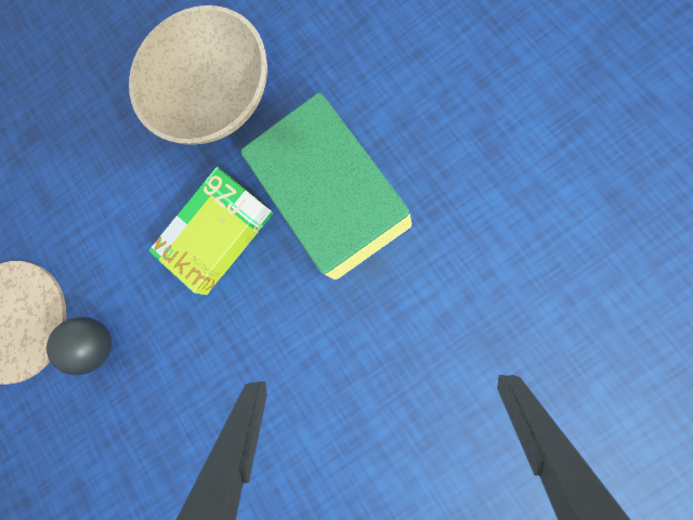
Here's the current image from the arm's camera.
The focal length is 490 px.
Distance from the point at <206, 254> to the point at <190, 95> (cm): 12.6
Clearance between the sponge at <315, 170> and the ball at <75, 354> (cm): 14.9
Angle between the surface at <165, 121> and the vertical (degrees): 36
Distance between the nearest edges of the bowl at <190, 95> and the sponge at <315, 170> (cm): 1.5
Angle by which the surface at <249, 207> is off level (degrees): 0
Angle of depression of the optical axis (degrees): 76
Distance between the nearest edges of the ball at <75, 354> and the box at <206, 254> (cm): 6.0
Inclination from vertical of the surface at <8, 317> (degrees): 90
